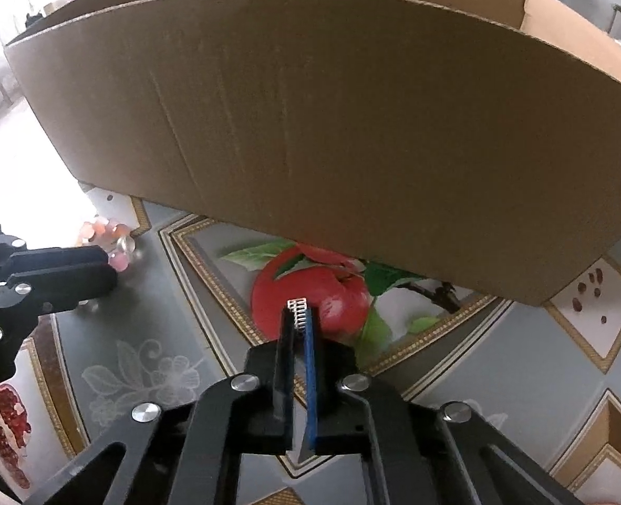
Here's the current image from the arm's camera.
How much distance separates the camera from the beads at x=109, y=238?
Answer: 6.0 in
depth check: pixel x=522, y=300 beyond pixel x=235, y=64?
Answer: yes
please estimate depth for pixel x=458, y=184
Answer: 3.6 in
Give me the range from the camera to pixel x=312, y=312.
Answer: 4.6 in
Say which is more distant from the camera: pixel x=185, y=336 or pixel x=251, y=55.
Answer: pixel x=185, y=336
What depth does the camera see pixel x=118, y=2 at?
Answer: 6.2 in
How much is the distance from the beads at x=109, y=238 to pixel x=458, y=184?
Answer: 6.6 in
